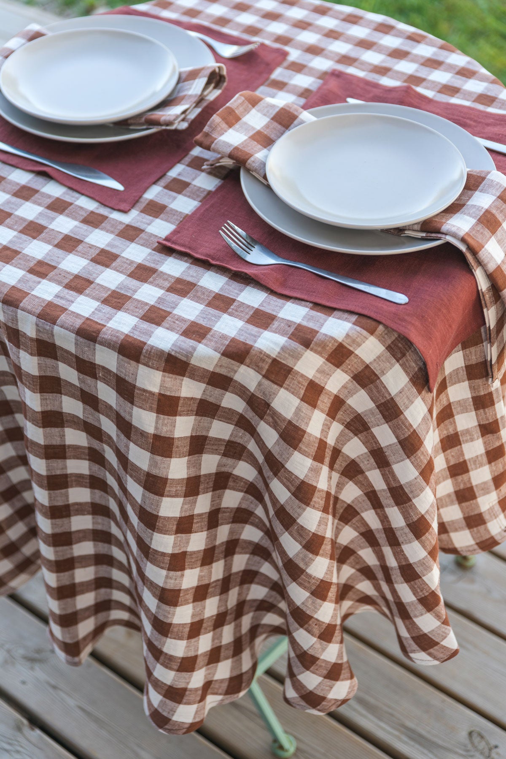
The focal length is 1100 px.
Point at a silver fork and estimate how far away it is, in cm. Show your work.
Position in the image: (271, 258)
Edges: (219, 232), (407, 302)
Span in pixels = √((407 − 219)² + (302 − 232)²) = 201 px
Physical span ≈ 20.6 cm
Distance from the camera = focal length × physical span ÷ span in pixels = 1100 × 20.6 ÷ 201 = 112.7 cm
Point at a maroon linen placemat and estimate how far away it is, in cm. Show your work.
Position in the image: (400, 272)
Edges: (206, 199), (476, 285)
Span in pixels = √((476 − 206)² + (285 − 199)²) = 283 px
Physical span ≈ 28.6 cm
Distance from the camera = focal length × physical span ÷ span in pixels = 1100 × 28.6 ÷ 283 = 111.2 cm
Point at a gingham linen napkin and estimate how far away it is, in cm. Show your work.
Position in the image: (249, 131)
Edges: (205, 150), (298, 107)
Span in pixels = √((298 − 205)² + (150 − 107)²) = 102 px
Physical span ≈ 11.1 cm
Distance from the camera = focal length × physical span ÷ span in pixels = 1100 × 11.1 ÷ 102 = 119.7 cm
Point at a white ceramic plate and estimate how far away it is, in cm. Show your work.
Position in the image: (345, 235)
Edges: (275, 229), (472, 137)
Span in pixels = √((472 − 275)² + (229 − 137)²) = 217 px
Physical span ≈ 22.6 cm
Distance from the camera = focal length × physical span ÷ span in pixels = 1100 × 22.6 ÷ 217 = 114.6 cm
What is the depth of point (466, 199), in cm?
112.6
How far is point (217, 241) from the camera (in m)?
1.140
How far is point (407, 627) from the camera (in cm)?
119.7
